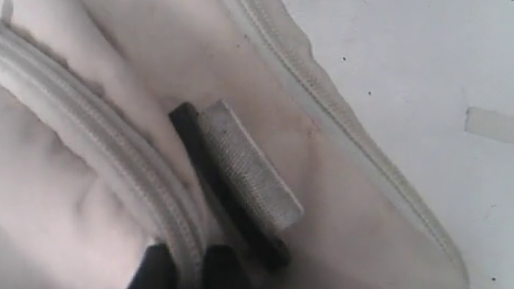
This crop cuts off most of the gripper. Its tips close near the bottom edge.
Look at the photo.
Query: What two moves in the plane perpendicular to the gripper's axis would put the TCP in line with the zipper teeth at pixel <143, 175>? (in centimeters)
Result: 1.0 left, 2.1 up
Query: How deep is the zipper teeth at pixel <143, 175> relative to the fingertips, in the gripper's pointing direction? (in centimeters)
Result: 1.2
